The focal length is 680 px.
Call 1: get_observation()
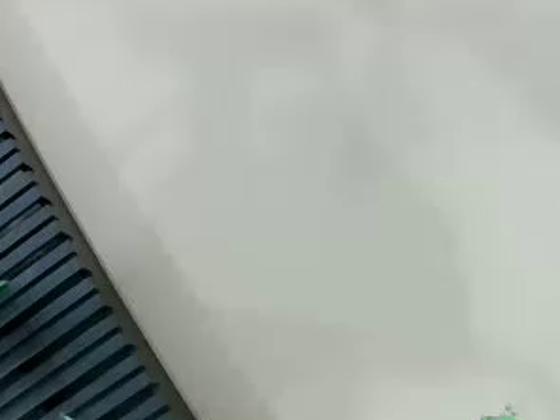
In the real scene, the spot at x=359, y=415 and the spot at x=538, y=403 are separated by 66 millimetres, point to point.
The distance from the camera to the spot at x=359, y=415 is 236 millimetres.
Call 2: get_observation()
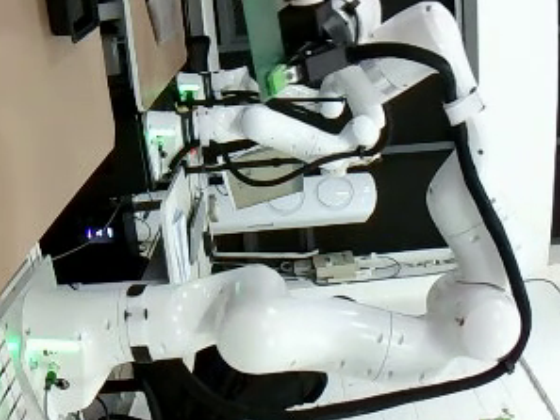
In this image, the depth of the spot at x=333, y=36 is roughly 813 millimetres.
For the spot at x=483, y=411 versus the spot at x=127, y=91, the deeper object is the spot at x=483, y=411.
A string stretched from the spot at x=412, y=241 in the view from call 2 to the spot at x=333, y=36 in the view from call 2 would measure 4622 millimetres.
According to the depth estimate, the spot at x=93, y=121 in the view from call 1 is 270 millimetres from the camera.
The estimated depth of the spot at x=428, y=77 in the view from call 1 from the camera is 256 millimetres.
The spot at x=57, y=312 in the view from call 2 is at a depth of 934 millimetres.
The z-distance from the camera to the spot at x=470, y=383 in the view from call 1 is 234 millimetres.
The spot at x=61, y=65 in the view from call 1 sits 276 millimetres from the camera.
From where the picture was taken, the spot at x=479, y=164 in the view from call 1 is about 248 millimetres away.
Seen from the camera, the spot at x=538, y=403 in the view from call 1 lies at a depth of 230 millimetres.
